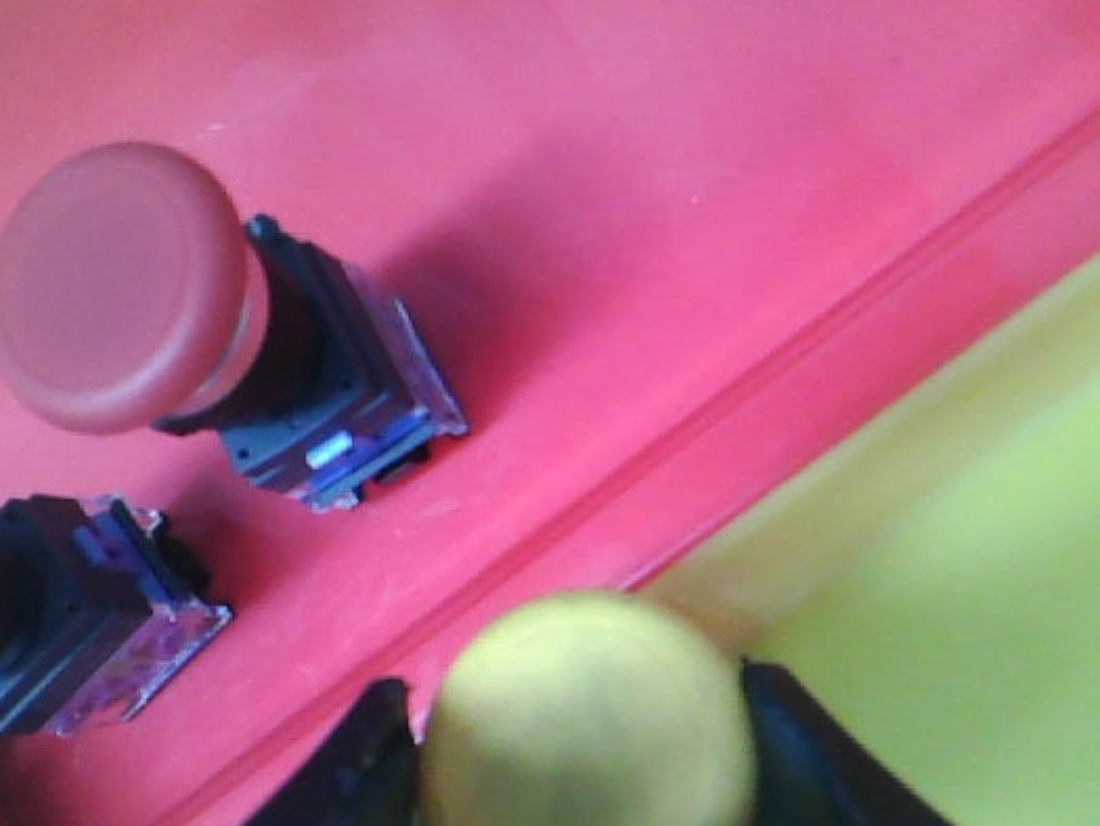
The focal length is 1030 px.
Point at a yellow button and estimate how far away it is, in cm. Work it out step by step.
Pixel: (585, 770)
Edges: (427, 737), (751, 812)
Span in pixels = sqrt((751 - 427)^2 + (812 - 737)^2) = 333 px
Real span: about 3.3 cm
Depth = focal length * real span / span in pixels = 1030 * 3.3 / 333 = 10.2 cm
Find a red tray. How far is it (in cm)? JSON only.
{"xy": [533, 204], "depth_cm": 20.0}
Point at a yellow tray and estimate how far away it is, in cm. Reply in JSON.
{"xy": [1038, 579], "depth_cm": 16.7}
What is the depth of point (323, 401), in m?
0.160
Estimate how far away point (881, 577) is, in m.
0.173
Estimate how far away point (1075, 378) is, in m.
0.167
